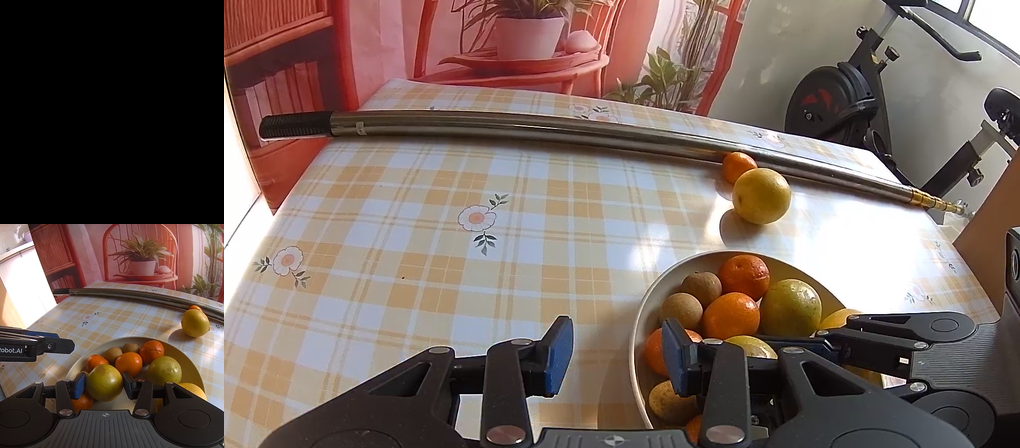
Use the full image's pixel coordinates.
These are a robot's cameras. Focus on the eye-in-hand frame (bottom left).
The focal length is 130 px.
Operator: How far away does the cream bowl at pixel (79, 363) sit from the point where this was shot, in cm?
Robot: Roughly 20.1 centimeters
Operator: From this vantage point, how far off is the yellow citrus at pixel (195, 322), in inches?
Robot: Roughly 7.5 inches
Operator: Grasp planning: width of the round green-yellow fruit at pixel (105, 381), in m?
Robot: Roughly 0.038 meters
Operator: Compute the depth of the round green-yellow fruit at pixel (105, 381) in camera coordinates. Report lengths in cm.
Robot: Roughly 11.9 centimeters
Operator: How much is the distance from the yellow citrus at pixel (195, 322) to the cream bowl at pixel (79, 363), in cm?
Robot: Roughly 21.9 centimeters
